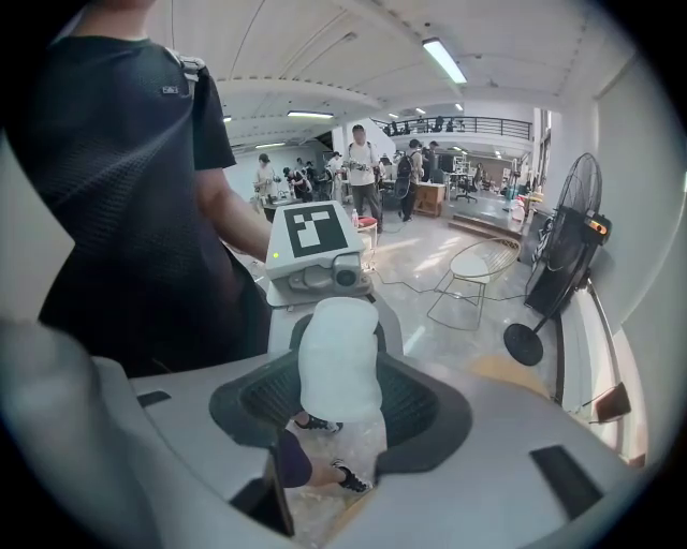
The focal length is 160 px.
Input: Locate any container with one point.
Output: column 338, row 366
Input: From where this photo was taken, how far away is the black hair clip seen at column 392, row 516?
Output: No black hair clip in view, so I can't say.
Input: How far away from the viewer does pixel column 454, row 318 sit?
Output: About 1.25 m from the camera.
